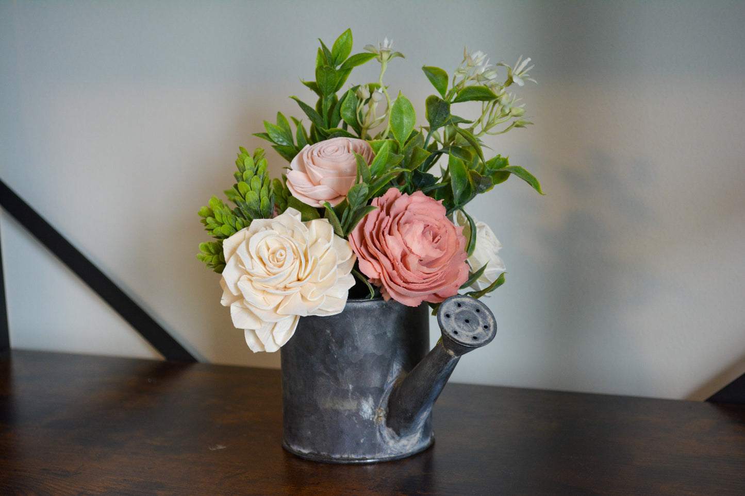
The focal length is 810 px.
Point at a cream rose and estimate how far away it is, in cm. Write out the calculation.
Location: (284, 275)
Edge pixels: (233, 320), (333, 234)
Span in the image = sqrt((333 - 233)**2 + (320 - 234)**2) = 132 px
True span ~ 7.6 cm
Depth = focal length * true span / span in the image = 810 * 7.6 / 132 = 46.6 cm
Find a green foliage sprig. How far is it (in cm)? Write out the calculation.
Location: (244, 210)
Edge pixels: (205, 263), (262, 150)
Span in the image = sqrt((262 - 205)**2 + (263 - 150)**2) = 127 px
True span ~ 7.7 cm
Depth = focal length * true span / span in the image = 810 * 7.7 / 127 = 49.1 cm
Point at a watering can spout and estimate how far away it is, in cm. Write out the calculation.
Location: (440, 362)
Edge pixels: (393, 430), (480, 302)
Span in the image = sqrt((480 - 393)**2 + (430 - 302)**2) = 155 px
True span ~ 9.2 cm
Depth = focal length * true span / span in the image = 810 * 9.2 / 155 = 48.1 cm
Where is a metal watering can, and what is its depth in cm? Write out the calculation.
Location: (373, 377)
Edge pixels: (284, 434), (488, 307)
Span in the image = sqrt((488 - 284)**2 + (434 - 307)**2) = 240 px
True span ~ 14.9 cm
Depth = focal length * true span / span in the image = 810 * 14.9 / 240 = 50.3 cm
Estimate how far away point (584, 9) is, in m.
0.620
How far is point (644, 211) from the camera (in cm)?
62.7
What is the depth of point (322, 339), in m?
0.499
